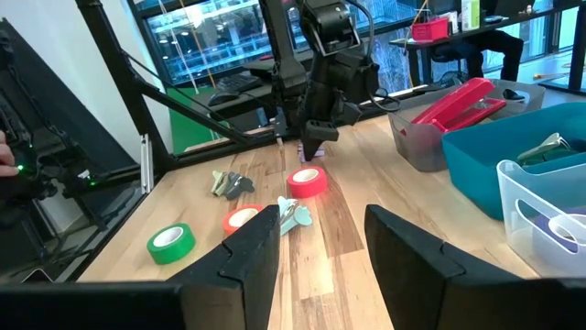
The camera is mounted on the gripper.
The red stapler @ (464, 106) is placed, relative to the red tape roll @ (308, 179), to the right in this shot.
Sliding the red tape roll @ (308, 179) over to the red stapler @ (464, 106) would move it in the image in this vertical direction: up.
